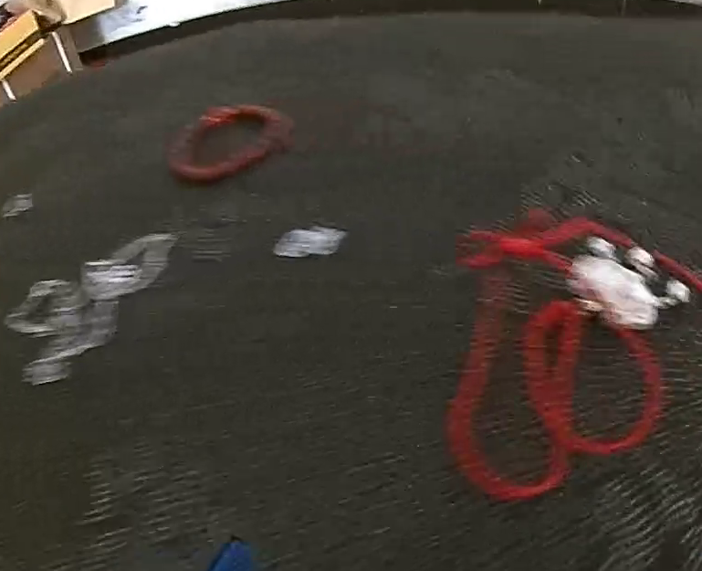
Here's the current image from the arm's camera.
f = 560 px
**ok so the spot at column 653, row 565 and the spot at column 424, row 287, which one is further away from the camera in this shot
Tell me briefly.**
I think the spot at column 424, row 287.

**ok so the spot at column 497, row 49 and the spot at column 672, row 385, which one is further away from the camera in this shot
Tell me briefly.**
I think the spot at column 497, row 49.

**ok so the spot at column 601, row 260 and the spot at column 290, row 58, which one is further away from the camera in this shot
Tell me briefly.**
I think the spot at column 290, row 58.

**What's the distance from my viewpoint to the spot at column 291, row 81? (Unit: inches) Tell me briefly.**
It's 12.5 inches away.

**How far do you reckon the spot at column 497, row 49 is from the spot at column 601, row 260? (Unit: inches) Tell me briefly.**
Just about 7.4 inches.

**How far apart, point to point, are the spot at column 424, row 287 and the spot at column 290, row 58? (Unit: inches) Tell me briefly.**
Somewhere around 8.9 inches.

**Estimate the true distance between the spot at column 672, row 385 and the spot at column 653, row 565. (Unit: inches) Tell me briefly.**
2.2 inches or so.

